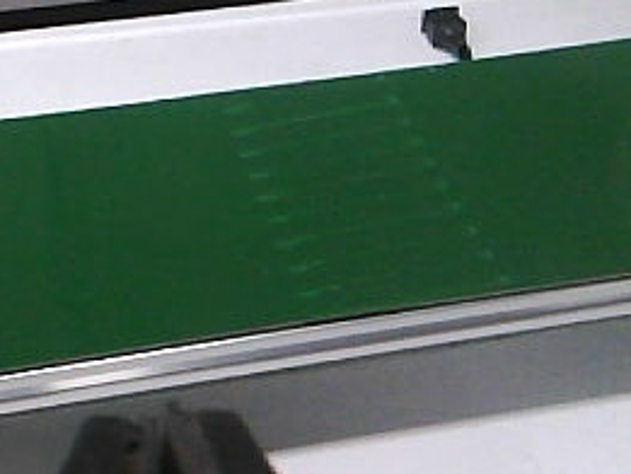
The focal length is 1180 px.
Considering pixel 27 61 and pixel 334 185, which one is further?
pixel 27 61

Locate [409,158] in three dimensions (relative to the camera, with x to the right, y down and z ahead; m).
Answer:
(0.040, -0.033, 0.514)

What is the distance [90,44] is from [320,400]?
28.7 centimetres

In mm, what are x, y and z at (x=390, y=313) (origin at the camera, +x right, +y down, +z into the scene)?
(27, 28, 448)

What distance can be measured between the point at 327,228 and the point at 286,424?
84 mm

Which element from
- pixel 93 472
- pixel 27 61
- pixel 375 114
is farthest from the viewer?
pixel 27 61

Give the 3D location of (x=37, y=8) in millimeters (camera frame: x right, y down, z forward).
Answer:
(-165, -137, 692)

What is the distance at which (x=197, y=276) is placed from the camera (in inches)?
17.86

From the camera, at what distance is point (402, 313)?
44.9cm

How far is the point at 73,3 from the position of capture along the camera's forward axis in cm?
69.6

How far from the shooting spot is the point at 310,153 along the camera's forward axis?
51.2 centimetres

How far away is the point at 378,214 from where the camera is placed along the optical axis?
1.593 ft

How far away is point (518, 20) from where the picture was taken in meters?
0.73

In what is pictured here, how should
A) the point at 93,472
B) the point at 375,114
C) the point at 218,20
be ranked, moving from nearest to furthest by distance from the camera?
the point at 93,472, the point at 375,114, the point at 218,20

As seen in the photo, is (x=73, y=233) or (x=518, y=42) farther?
(x=518, y=42)

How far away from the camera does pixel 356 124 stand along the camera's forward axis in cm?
52.8

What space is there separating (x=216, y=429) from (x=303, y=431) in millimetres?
382

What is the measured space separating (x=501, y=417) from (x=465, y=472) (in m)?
0.03

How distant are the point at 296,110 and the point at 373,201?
0.07 metres

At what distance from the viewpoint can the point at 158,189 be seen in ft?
1.60

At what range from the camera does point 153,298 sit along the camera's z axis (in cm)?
44.4

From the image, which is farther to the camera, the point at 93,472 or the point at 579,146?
the point at 579,146

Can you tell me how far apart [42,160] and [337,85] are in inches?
5.55
